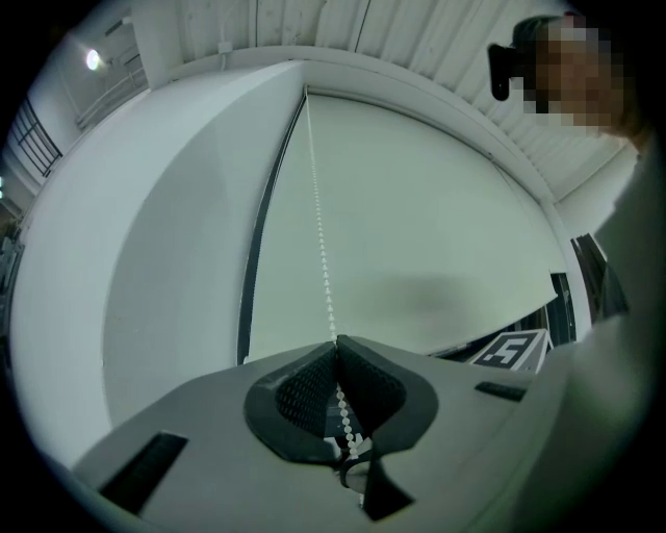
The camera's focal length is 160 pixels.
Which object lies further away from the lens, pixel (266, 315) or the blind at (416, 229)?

blind at (416, 229)

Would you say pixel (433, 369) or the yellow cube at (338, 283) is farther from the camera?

no yellow cube in this image

